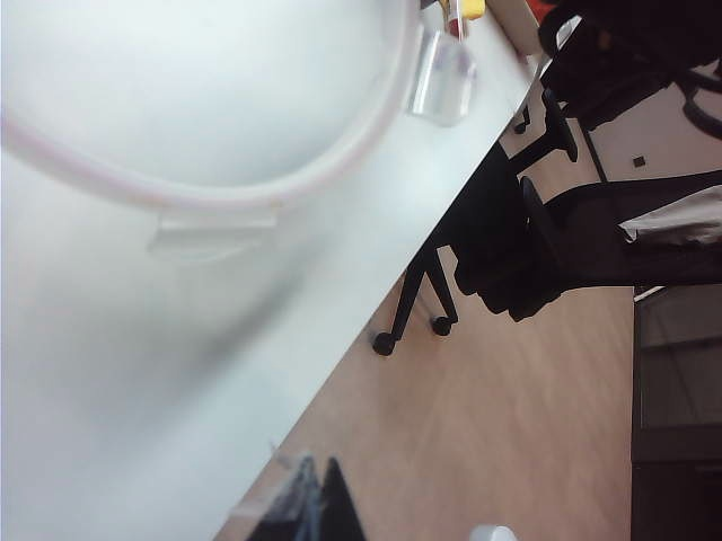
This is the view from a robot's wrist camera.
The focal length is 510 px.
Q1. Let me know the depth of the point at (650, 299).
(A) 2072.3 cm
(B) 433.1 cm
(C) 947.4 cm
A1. B

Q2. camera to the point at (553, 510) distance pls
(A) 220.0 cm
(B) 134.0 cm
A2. A

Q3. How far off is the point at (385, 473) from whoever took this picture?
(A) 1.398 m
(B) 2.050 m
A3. A

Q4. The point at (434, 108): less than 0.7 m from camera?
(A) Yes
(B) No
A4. A

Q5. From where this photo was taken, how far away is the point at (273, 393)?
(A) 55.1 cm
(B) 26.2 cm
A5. B

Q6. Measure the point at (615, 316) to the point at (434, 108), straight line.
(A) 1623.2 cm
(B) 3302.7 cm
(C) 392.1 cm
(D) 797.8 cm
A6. C

